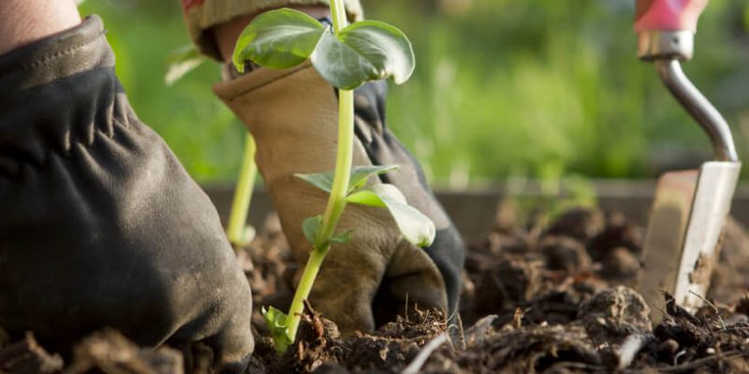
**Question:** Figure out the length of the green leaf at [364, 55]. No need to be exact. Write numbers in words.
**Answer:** five centimetres

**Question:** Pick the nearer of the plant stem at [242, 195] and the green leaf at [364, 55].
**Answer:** the green leaf

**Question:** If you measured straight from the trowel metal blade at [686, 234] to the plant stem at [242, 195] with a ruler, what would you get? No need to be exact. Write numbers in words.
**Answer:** thirty-three centimetres

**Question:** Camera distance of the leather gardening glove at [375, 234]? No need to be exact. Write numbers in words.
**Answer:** eighty-five centimetres

